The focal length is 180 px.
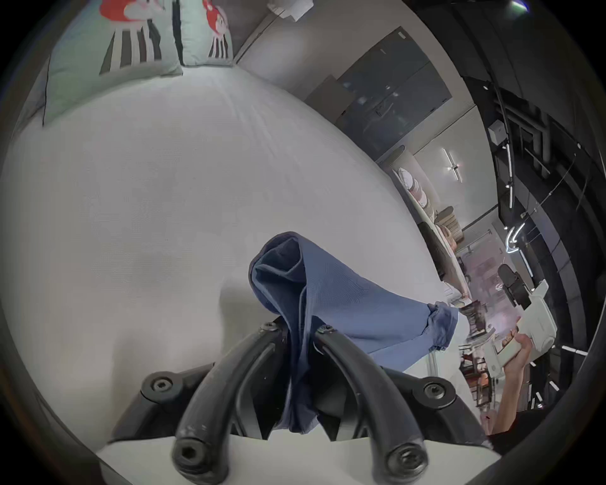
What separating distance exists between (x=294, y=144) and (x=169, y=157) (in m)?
0.328

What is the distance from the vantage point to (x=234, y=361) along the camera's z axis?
0.202ft

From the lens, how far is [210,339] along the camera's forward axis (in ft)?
0.397

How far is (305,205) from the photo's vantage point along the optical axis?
30.4 centimetres

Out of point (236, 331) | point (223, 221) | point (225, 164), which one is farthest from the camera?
point (225, 164)

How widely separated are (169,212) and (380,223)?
0.525m

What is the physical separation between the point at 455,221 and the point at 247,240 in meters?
5.571

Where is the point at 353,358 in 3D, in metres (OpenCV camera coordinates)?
(0.022, 0.050, 0.065)

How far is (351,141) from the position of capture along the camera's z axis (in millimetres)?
1075

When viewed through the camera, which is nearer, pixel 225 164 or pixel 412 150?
pixel 225 164

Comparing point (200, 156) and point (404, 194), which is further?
point (404, 194)

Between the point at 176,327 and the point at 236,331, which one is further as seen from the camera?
the point at 236,331

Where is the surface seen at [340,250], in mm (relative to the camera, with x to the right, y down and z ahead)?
(63, 14, 303)

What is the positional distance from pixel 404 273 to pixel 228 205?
1.535 ft

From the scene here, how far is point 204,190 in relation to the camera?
0.620 ft

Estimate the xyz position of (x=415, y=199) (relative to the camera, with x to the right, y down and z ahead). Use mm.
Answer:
(1842, -706, 2537)

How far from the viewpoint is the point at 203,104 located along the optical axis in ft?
0.898

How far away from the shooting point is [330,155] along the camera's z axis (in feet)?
1.863

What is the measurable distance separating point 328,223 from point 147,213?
0.275 meters

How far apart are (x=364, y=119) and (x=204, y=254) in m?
3.042

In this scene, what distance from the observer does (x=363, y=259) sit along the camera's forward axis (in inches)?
13.25

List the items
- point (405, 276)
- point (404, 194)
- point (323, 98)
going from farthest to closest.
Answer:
1. point (404, 194)
2. point (323, 98)
3. point (405, 276)

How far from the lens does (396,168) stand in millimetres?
2678
